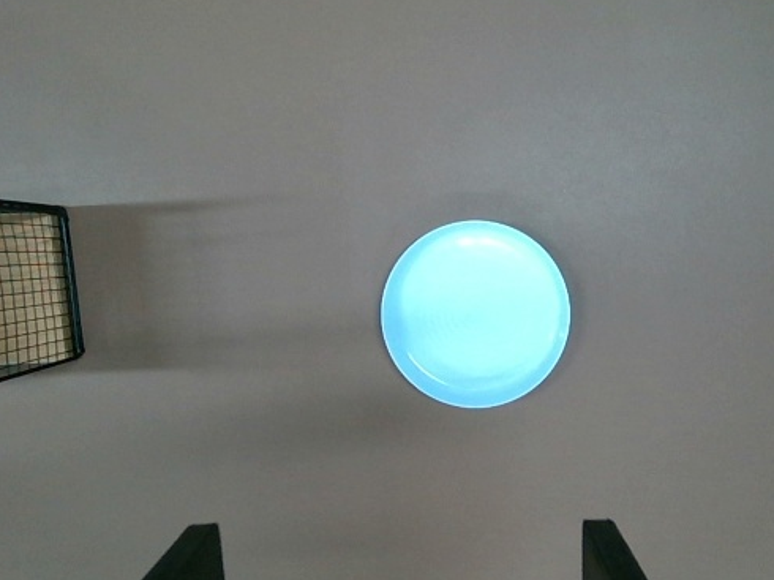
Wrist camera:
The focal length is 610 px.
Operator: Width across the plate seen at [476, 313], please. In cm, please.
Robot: 18.6cm.
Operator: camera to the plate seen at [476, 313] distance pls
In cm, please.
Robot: 61.1cm.
